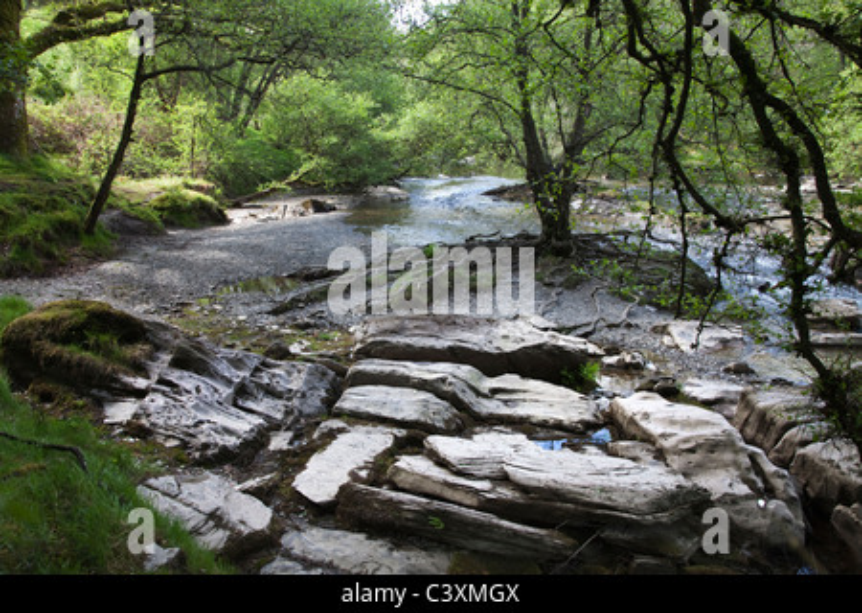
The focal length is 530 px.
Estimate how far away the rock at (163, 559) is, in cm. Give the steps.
Edges: (144, 558), (182, 558)
Actual size ≈ 22.7 cm
Size in the image = 182 - 144 = 38 px
Depth = focal length × actual size / size in the image = 530 × 22.7 / 38 = 316.6 cm
